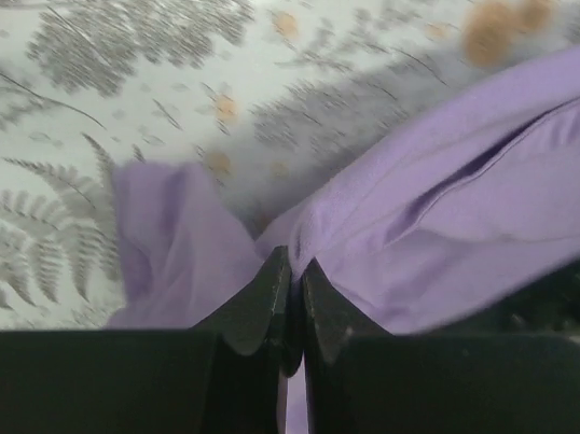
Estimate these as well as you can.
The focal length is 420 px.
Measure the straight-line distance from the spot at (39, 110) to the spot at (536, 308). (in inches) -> 18.9 in
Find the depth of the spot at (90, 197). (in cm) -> 25.5 cm
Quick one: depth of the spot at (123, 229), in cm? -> 26.1 cm
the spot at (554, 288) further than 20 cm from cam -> yes
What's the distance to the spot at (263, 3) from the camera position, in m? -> 0.242 m
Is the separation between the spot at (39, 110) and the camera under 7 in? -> no
